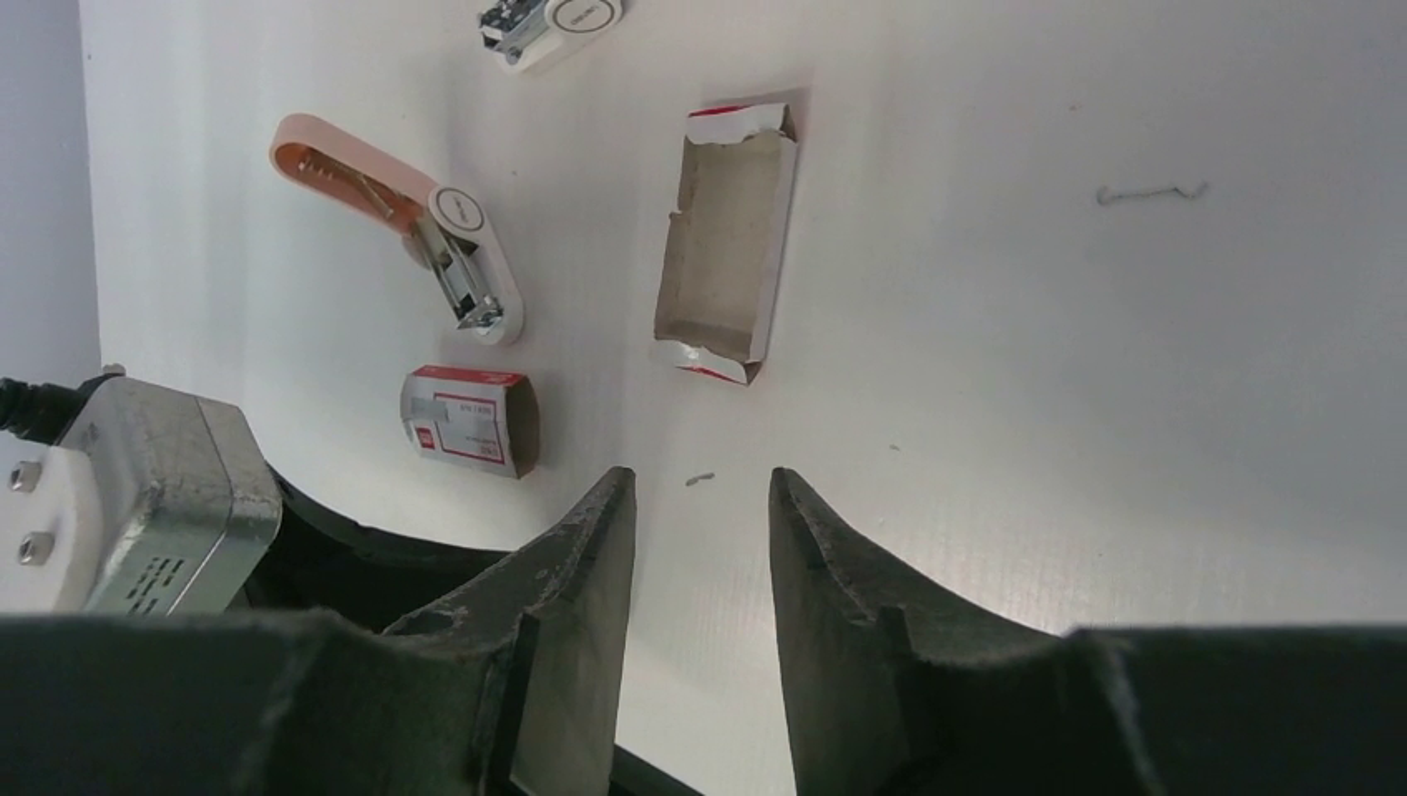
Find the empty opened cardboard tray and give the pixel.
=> (729, 249)
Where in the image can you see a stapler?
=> (399, 224)
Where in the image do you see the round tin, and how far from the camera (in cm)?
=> no round tin in this image
